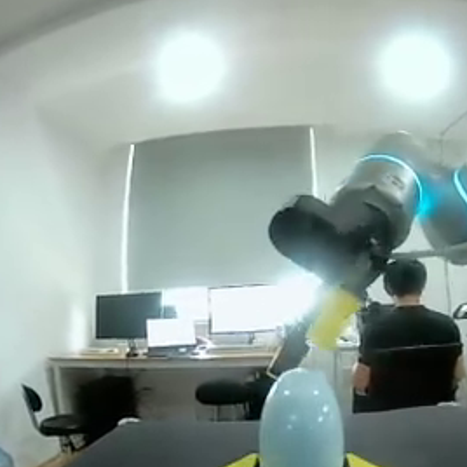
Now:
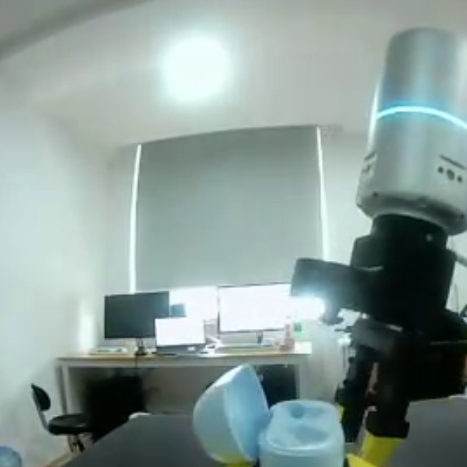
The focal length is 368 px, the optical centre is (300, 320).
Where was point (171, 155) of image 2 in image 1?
[165, 155]
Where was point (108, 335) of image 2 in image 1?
[100, 335]
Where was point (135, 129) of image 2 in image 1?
[128, 129]
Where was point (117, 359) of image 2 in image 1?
[108, 360]
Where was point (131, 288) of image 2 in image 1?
[123, 288]
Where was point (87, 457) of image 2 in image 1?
[76, 464]
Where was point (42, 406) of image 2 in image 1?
[34, 407]
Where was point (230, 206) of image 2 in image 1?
[223, 206]
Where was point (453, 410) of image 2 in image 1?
[442, 417]
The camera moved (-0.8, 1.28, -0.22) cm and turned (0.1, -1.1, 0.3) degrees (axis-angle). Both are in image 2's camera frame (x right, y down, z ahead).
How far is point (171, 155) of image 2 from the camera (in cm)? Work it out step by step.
Match in image 1: (165, 155)
Lens distortion: too large to triangulate
Depth by eye ≈ 272.8 cm
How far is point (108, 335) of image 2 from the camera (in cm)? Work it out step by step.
Match in image 1: (100, 335)
Lens distortion: too large to triangulate
Depth by eye ≈ 244.2 cm
